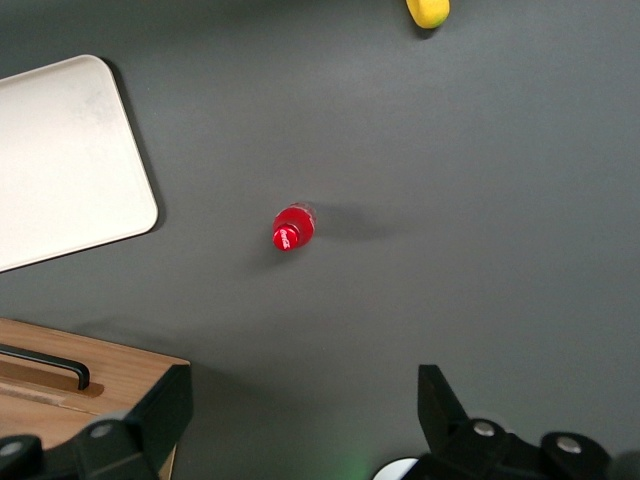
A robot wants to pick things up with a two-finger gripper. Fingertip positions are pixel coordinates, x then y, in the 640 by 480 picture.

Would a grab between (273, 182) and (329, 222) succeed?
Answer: No

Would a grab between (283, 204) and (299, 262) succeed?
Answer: Yes

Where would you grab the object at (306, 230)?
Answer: [[259, 246], [320, 221]]

